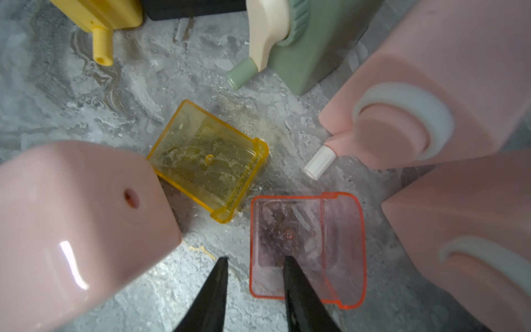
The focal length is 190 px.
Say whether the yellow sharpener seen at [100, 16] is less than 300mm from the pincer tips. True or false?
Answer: true
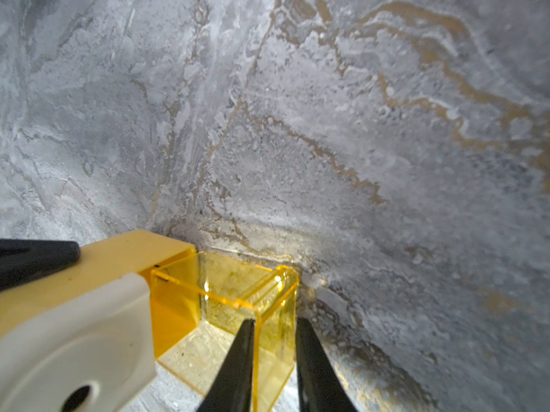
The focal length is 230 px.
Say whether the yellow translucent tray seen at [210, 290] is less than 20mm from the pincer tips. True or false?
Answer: false
